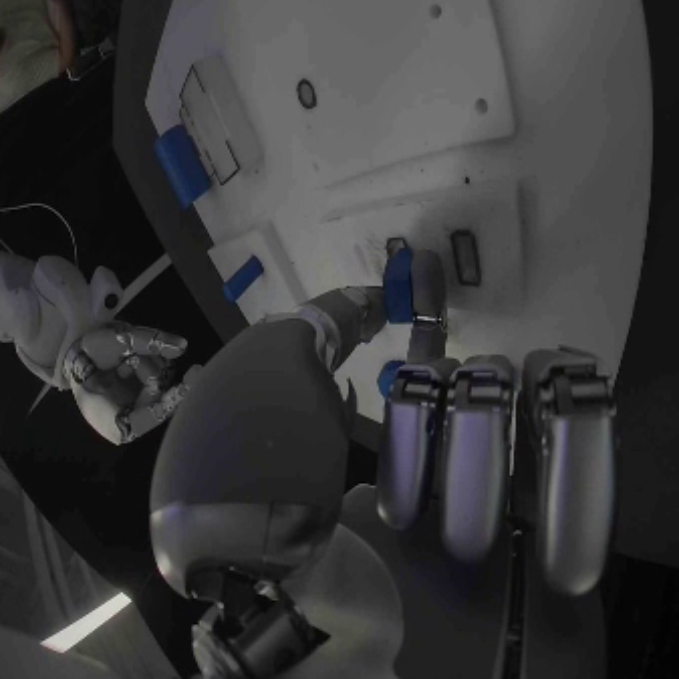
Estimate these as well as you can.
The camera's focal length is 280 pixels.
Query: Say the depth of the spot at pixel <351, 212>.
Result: 15.1 centimeters.
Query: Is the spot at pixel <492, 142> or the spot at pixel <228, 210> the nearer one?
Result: The spot at pixel <492, 142>.
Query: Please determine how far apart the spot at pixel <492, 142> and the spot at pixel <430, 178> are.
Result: 3.3 centimeters.
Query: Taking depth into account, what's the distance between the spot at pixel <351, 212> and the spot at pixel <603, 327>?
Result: 14.1 centimeters.
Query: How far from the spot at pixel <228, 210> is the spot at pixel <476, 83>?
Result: 25.2 centimeters.
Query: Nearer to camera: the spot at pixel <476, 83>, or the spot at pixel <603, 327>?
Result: The spot at pixel <476, 83>.
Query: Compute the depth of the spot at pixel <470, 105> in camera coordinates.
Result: 7.6 centimeters.
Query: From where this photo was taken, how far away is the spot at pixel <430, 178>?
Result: 11.3 centimeters.
